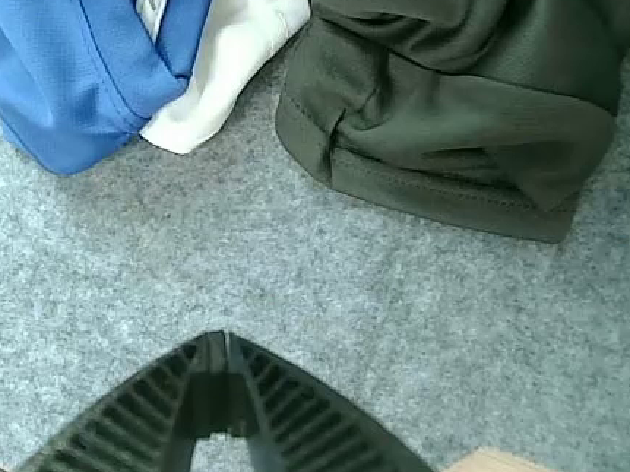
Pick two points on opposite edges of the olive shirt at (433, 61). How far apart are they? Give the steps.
True span ~ 10.5 cm
Opposite edges: (291, 61), (619, 63)
Span in pixels = sqrt((619 - 291)**2 + (63 - 61)**2) = 328 px
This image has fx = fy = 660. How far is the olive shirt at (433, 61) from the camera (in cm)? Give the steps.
Distance = focal length * true span / span in pixels = 660 * 10.5 / 328 = 21.1 cm
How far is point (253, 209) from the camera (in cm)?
26.0
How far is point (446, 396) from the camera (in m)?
0.245
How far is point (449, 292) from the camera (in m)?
0.242
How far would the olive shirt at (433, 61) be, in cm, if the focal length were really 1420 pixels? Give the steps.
Distance = focal length * true span / span in pixels = 1420 * 10.5 / 328 = 45.5 cm
